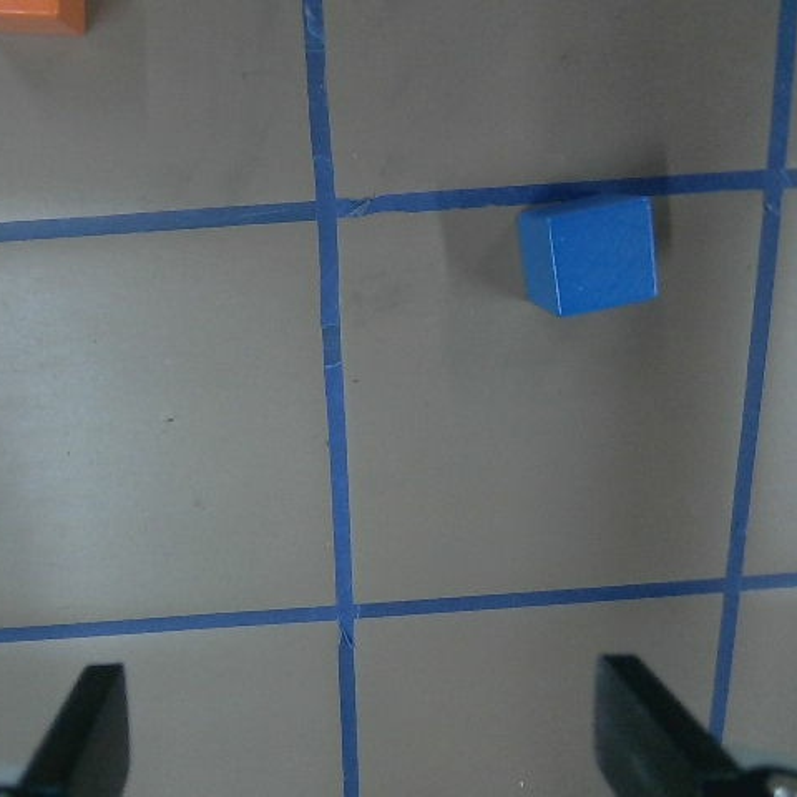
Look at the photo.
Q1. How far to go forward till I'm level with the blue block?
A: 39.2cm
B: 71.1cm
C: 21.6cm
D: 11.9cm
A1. C

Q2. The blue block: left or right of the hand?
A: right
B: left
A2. A

